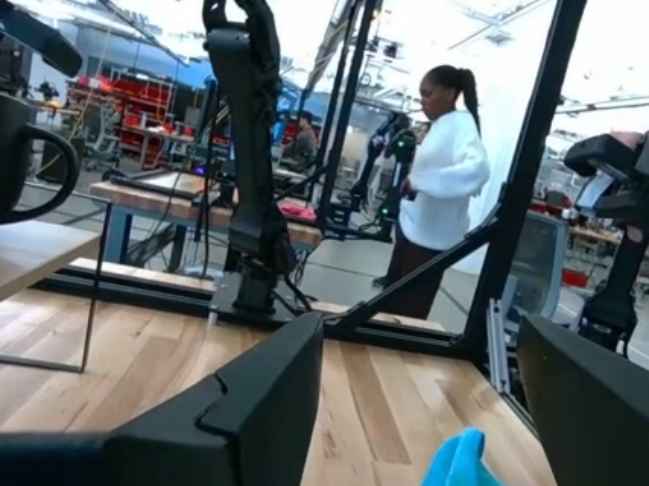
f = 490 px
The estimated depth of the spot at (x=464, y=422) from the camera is 57.6 centimetres.
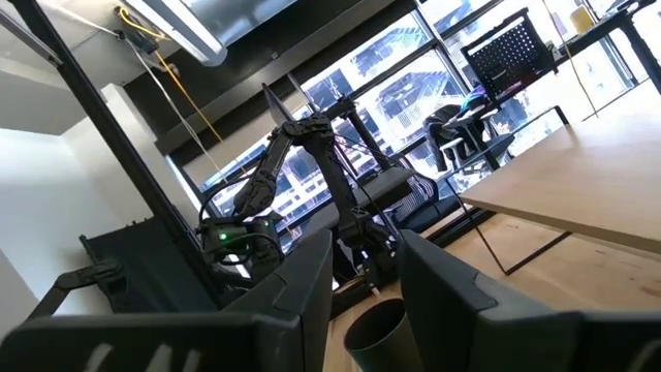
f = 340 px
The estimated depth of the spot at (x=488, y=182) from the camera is 49.1 centimetres.
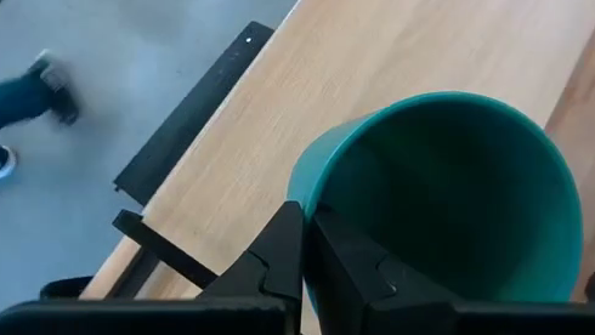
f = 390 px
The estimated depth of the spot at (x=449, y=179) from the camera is 14.9 centimetres.
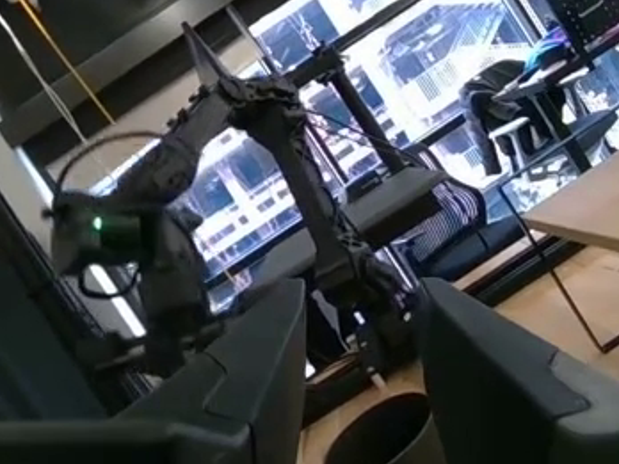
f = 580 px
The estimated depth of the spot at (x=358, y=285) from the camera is 76.2 centimetres.
